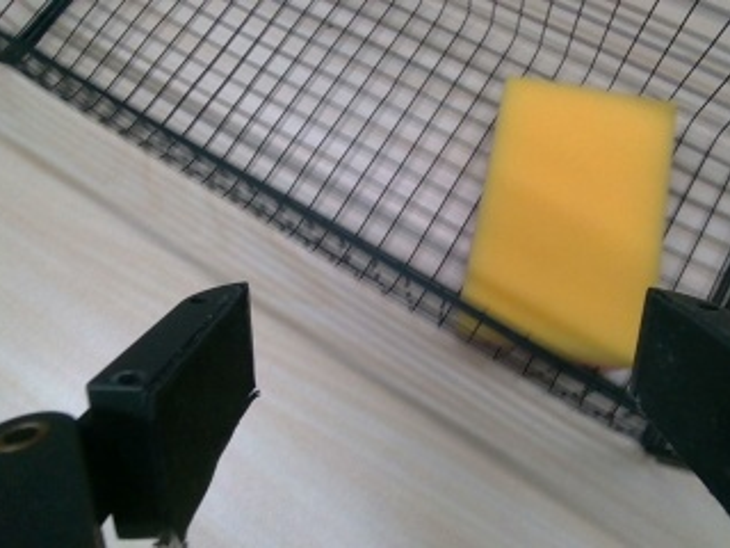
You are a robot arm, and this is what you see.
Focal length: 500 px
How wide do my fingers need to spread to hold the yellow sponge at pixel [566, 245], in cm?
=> 6.9
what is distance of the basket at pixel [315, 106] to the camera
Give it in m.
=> 0.245
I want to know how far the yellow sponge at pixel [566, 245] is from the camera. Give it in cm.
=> 18.8
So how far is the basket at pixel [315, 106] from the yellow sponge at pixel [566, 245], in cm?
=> 13.9
